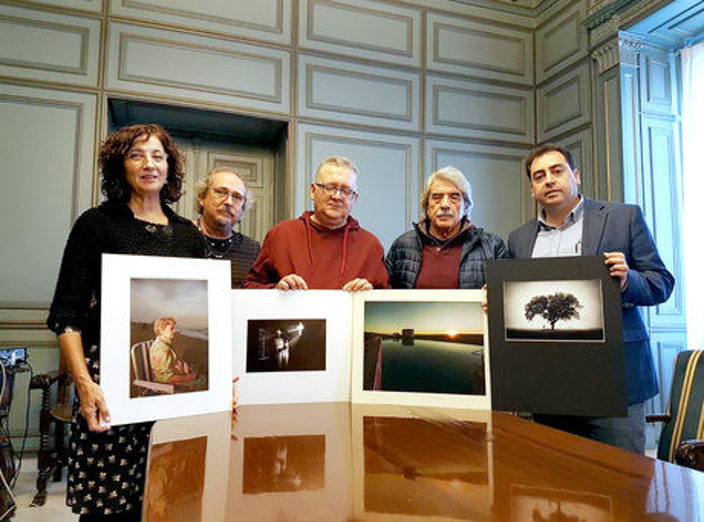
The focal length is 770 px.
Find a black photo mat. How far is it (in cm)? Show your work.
Position in the image: (556, 337)
Endpoints: (533, 259), (577, 414)
Apparent span = √((577 − 533)² + (414 − 259)²) = 161 px
Actual span ≈ 47.7 cm
Distance = focal length × actual span ÷ apparent span = 770 × 47.7 ÷ 161 = 228.1 cm
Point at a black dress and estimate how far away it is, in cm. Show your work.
Position in the image: (80, 309)
Endpoints: (98, 512), (117, 202)
Apparent span = √((117 − 98)² + (512 − 202)²) = 311 px
Actual span ≈ 87.7 cm
Distance = focal length × actual span ÷ apparent span = 770 × 87.7 ÷ 311 = 217.1 cm
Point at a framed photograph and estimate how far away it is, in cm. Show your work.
Position in the image: (164, 337)
Endpoints: (164, 257), (166, 417)
Apparent span = √((166 − 164)² + (417 − 257)²) = 160 px
Actual span ≈ 43.1 cm
Distance = focal length × actual span ÷ apparent span = 770 × 43.1 ÷ 160 = 207.4 cm
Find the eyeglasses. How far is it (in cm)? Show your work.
Position in the image: (337, 190)
Endpoints: (316, 185), (355, 195)
Apparent span = √((355 − 316)² + (195 − 185)²) = 40 px
Actual span ≈ 15.3 cm
Distance = focal length × actual span ÷ apparent span = 770 × 15.3 ÷ 40 = 294.5 cm
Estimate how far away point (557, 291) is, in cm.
230.6
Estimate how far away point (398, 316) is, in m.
2.392
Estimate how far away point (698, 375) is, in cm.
314.1
